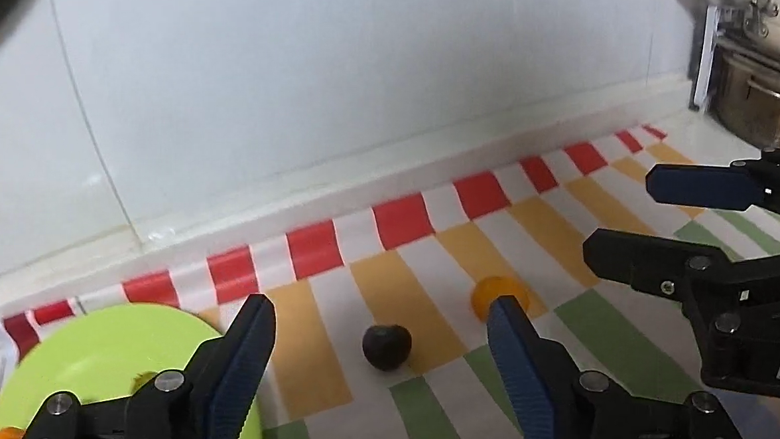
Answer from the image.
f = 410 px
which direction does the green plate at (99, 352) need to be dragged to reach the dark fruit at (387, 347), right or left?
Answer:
right
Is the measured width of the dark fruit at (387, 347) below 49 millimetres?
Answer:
yes
